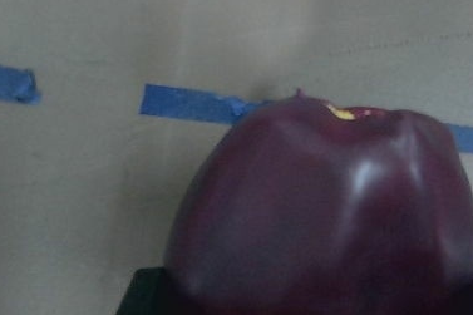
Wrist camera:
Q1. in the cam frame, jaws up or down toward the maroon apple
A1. up

